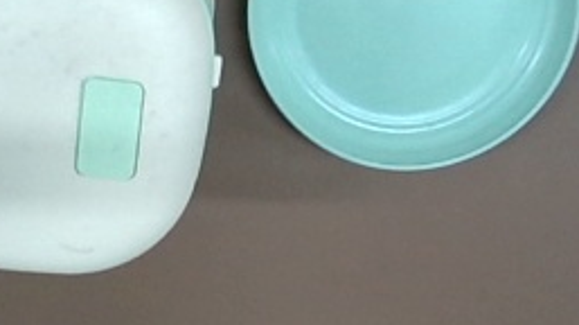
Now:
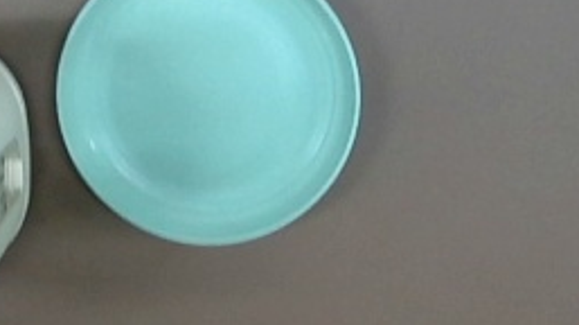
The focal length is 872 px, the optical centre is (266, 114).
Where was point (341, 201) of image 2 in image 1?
[525, 139]
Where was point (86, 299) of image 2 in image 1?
[234, 214]
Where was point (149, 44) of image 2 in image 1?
out of view
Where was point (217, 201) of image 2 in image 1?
[399, 125]
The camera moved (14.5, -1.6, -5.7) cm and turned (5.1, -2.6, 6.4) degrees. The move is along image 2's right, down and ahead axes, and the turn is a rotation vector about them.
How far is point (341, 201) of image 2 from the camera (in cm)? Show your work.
Match in image 1: (525, 139)
Lens distortion: small
With the camera's turn undone = (525, 139) rotated by (-5.1, 2.6, -6.4) degrees = (576, 186)
Disparity in x = 576 - 341 = 235 px
Pixels from centre = 576 - 266 = 310 px
Depth = (focal length · move right - pixels from centre · move ahead) / disparity = (872 · 14.5 - 310 · (-5.7)) / 235 = (12644 - (-1767)) / 235 = 14411 / 235 = 61.3 cm
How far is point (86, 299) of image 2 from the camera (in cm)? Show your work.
Match in image 1: (234, 214)
Lens distortion: small
With the camera's turn undone = (234, 214) rotated by (-5.1, 2.6, -6.4) degrees = (289, 294)
Disparity in x = 289 - 86 = 203 px
Pixels from centre = 289 - 266 = 23 px
Depth = (focal length · move right - pixels from centre · move ahead) / disparity = (872 · 14.5 - 23 · (-5.7)) / 203 = (12644 - (-131.1)) / 203 = 12775.1 / 203 = 62.9 cm
